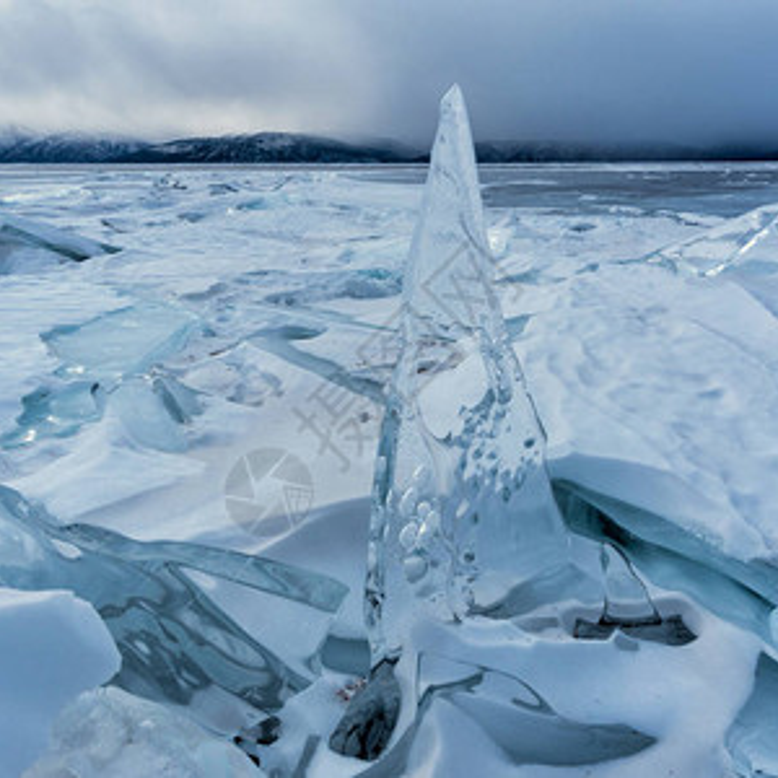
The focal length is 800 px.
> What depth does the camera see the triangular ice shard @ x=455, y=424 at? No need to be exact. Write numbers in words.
One hundred twenty-one centimetres.
